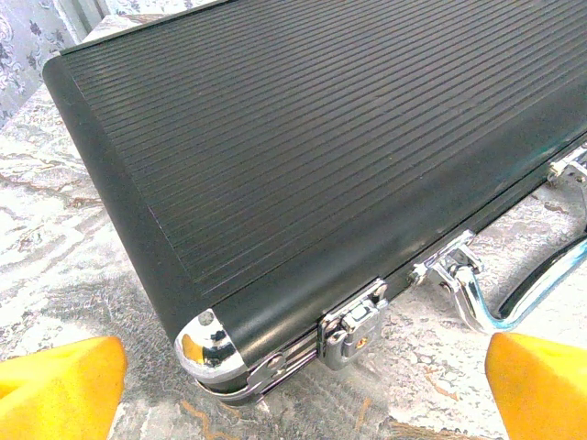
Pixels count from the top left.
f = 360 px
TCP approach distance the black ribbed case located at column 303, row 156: 0.064 metres
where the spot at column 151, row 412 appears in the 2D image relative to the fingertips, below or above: below
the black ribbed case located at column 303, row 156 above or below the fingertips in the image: above
